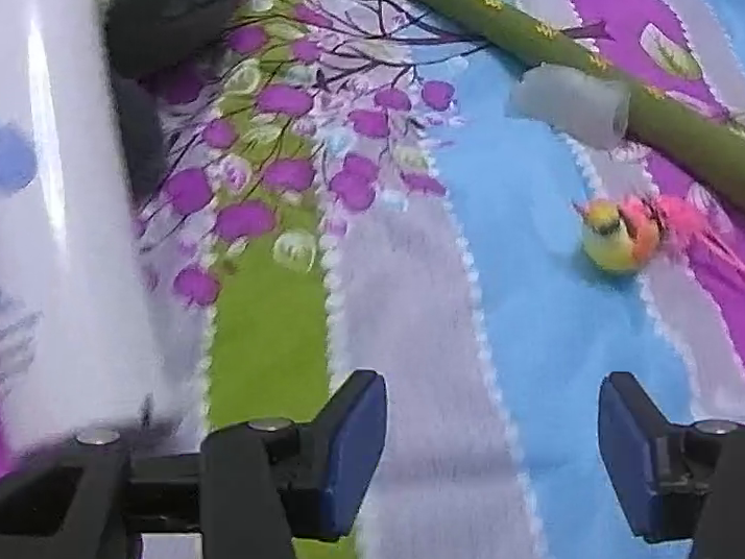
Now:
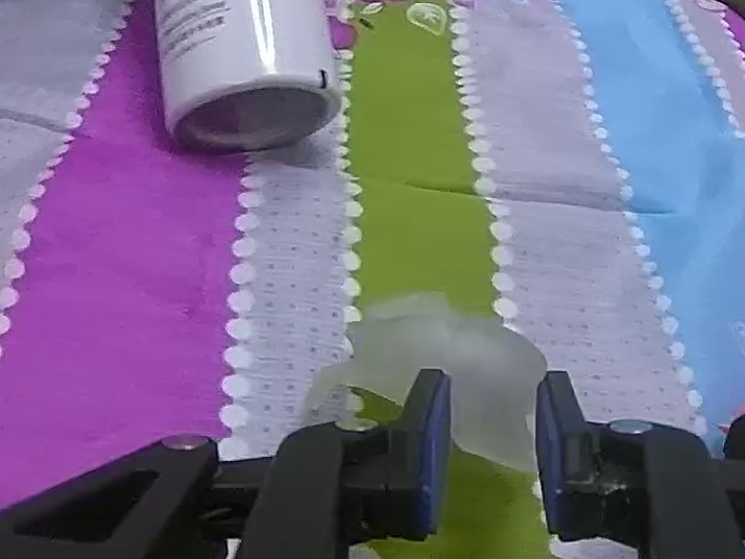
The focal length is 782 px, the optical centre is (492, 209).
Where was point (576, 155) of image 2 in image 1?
[461, 412]
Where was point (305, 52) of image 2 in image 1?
[126, 378]
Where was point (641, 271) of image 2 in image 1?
[532, 555]
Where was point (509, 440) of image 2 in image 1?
out of view
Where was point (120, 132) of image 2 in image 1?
out of view
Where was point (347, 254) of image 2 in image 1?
out of view
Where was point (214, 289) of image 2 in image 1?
out of view
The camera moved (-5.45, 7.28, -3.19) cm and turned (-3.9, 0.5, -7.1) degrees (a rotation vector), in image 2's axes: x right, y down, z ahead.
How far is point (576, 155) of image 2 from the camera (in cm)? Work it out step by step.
In image 1: (461, 412)
Lens distortion: small
Without the rotation = (461, 412) rotated by (3.9, -0.5, 7.1) degrees = (433, 351)
Parallax in y = 351 − 155 = 196 px
Pixels from centre = 351 − 209 = 142 px
Depth = (focal length × move down − pixels from centre × move ahead) ÷ parallax = (782 × 7.28 − 142 × (-3.19)) ÷ 196 = (5692.96 − (-452.98)) ÷ 196 = 6145.94 ÷ 196 = 31.4 cm
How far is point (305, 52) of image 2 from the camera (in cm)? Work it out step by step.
In image 1: (126, 378)
Lens distortion: too large to triangulate
Depth by eye ≈ 23.9 cm
